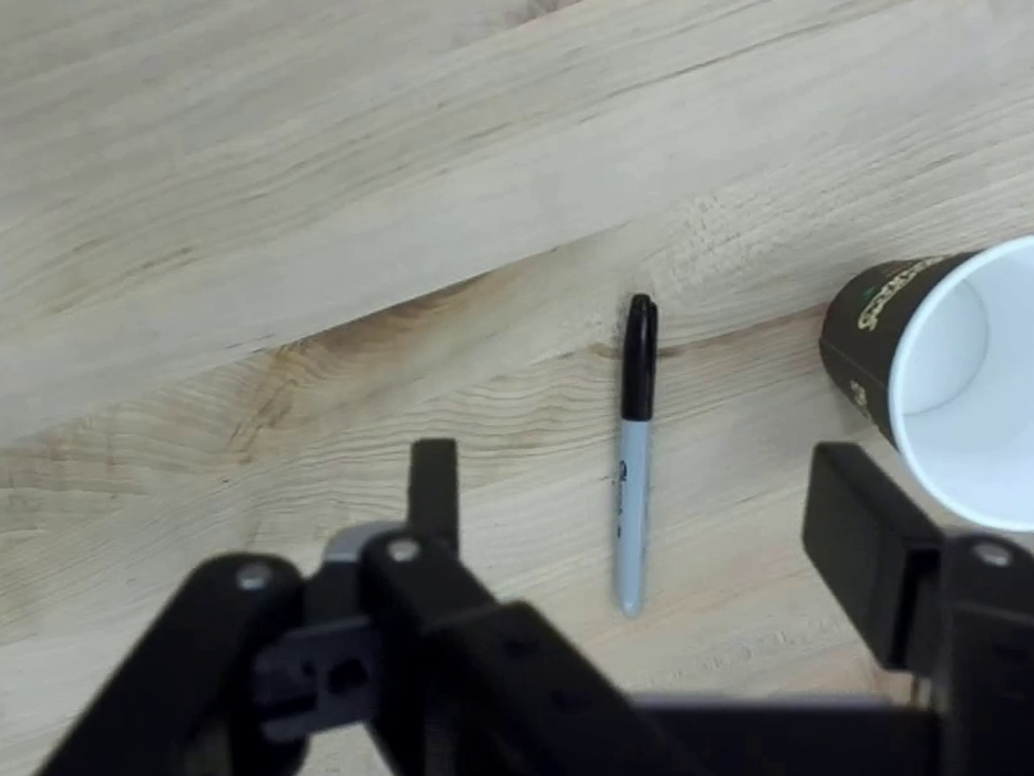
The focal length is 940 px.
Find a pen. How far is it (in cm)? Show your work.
Location: (640, 358)
Opposite edges: (629, 617), (641, 295)
Size in the image = √((641 − 629)² + (617 − 295)²) = 322 px
Real size ≈ 13.9 cm
Depth = focal length × real size ÷ size in the image = 940 × 13.9 ÷ 322 = 40.6 cm
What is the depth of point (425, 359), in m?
0.389
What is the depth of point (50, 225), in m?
0.383
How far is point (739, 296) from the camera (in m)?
0.378
